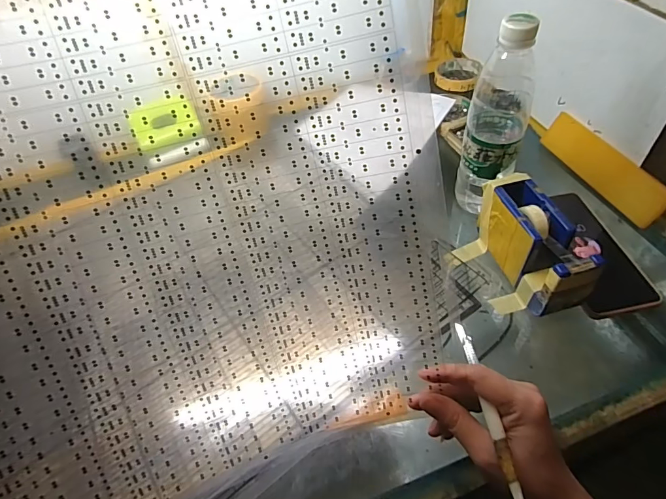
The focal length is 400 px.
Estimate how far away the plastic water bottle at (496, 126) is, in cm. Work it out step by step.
Opposite edges: (524, 12), (473, 215)
Real span ~ 23.1 cm
Span in pixels = sqrt((524 - 473)**2 + (215 - 12)**2) = 209 px
Distance from the camera = focal length * real span / span in pixels = 400 * 23.1 / 209 = 44.2 cm
